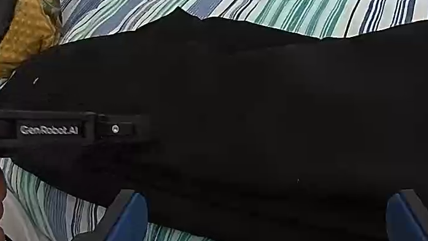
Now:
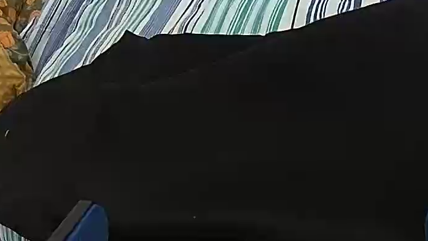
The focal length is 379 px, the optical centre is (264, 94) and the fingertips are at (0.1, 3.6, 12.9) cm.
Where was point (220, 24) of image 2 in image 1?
[274, 18]
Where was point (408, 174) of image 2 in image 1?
out of view
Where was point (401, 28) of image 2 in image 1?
out of view
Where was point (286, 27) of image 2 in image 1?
[340, 34]
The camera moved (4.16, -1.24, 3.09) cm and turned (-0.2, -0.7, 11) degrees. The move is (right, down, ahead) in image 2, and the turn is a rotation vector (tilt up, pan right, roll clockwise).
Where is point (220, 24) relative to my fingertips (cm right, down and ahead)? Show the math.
Same point in image 1: (274, 18)
Lens distortion: small
Corrected for the turn = (274, 18) rotated by (0.2, 0.7, -11) degrees = (264, 16)
Disparity in x = 264 - 220 = 44 px
Pixels from centre = 264 - 264 = 0 px
Depth = (focal length * move right - pixels from centre * move ahead) / disparity = (379 * 4.16 - 0 * 3.09) / 44 = (1576.64 - 0) / 44 = 1576.64 / 44 = 35.8 cm
Right of the camera: about -4.3 cm
Down from the camera: about -6.8 cm
From the fingertips = (right, down, depth) - fingertips = (-4.3, -6.8, 35.8) - (0.1, 3.6, 12.9) = (-4.4, -10.4, 22.9) cm
Between the fingers? no
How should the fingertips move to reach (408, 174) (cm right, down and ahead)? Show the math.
Same point in image 1: out of view, so can't triangulate
Depth: about 14.0 cm
Right of the camera: about 5.7 cm
Down from the camera: about 3.1 cm
From the fingertips = (right, down, depth) - fingertips = (5.7, 3.1, 14.0) - (0.1, 3.6, 12.9) = (5.6, -0.5, 1.1) cm
Between the fingers? no
